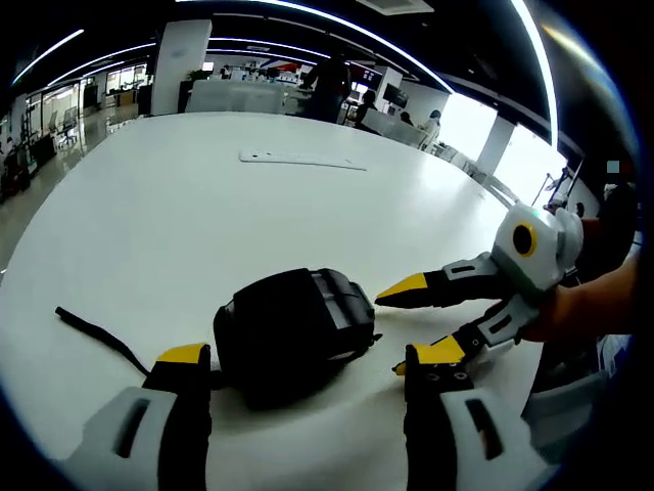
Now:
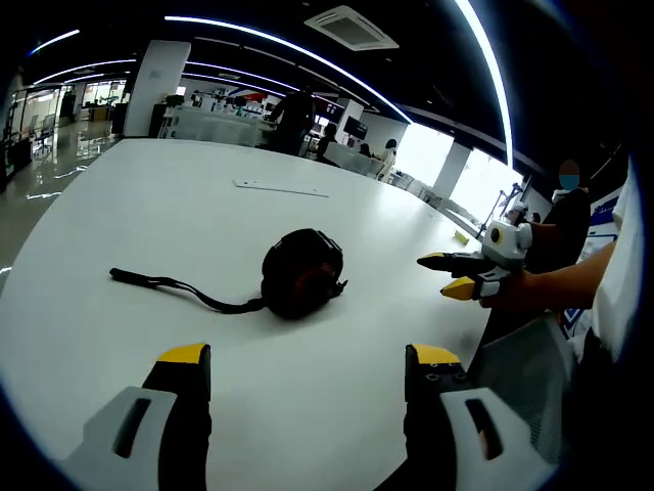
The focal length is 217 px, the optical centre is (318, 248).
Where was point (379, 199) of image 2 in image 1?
[422, 173]
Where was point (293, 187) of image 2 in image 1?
[320, 158]
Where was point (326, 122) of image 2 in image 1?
[364, 89]
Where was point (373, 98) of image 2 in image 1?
[412, 66]
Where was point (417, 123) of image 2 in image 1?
[459, 93]
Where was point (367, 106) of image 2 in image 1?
[406, 74]
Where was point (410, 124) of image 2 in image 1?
[451, 94]
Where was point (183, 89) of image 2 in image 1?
[210, 64]
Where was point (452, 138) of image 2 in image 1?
[495, 111]
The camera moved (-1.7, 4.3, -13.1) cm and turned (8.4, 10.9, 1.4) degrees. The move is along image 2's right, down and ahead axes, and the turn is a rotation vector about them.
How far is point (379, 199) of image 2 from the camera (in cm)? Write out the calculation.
In image 1: (422, 173)
Lens distortion: too large to triangulate
Depth ≈ 95.9 cm
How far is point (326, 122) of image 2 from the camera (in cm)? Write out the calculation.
In image 1: (364, 89)
Lens distortion: too large to triangulate
Depth ≈ 343.4 cm
